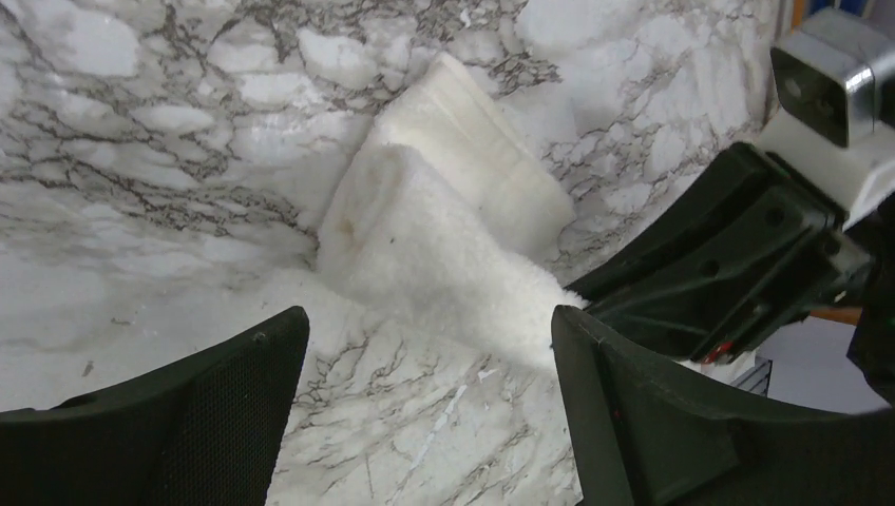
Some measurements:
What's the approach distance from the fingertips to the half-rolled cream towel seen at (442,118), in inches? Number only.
5.3
